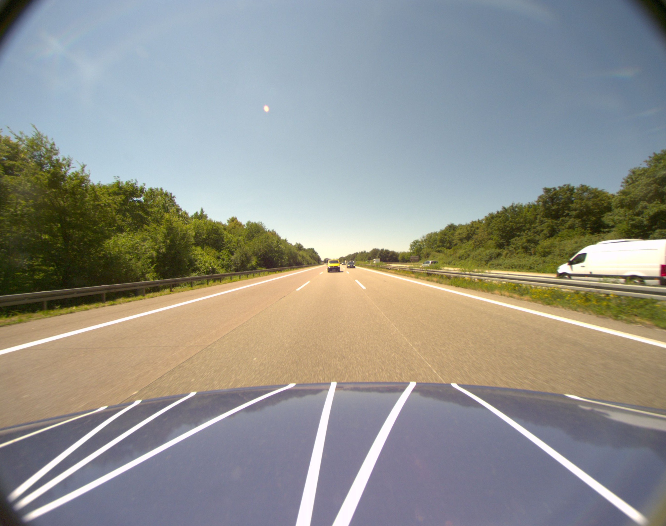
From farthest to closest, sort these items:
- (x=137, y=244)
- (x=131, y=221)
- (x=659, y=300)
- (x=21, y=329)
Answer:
(x=131, y=221), (x=137, y=244), (x=21, y=329), (x=659, y=300)

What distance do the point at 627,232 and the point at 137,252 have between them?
158ft

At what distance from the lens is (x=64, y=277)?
11.7m

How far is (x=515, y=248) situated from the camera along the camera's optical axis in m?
42.0

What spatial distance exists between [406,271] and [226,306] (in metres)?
21.5

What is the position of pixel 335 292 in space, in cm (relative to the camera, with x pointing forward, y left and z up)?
(1251, -4, -143)

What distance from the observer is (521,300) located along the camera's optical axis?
8.93 meters

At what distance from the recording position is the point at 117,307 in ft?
31.3

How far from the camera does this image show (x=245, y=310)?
834 centimetres

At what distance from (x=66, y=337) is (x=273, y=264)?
42608 millimetres

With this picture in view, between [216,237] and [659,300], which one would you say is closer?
[659,300]

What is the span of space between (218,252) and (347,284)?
1132 inches

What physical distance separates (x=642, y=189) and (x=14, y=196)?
161 ft

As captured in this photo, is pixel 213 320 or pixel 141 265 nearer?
pixel 213 320

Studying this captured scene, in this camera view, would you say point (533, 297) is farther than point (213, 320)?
Yes

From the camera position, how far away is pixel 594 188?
35267 millimetres

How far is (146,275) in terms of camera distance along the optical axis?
16.2 m

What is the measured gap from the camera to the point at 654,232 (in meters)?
24.0

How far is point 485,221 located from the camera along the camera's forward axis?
60.4m

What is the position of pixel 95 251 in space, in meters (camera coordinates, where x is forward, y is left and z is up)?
(13.48, 13.76, 0.81)

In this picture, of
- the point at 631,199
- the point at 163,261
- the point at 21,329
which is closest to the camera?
the point at 21,329

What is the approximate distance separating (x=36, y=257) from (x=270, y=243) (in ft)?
119

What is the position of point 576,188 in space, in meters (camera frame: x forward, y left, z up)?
(37.80, -39.16, 12.49)
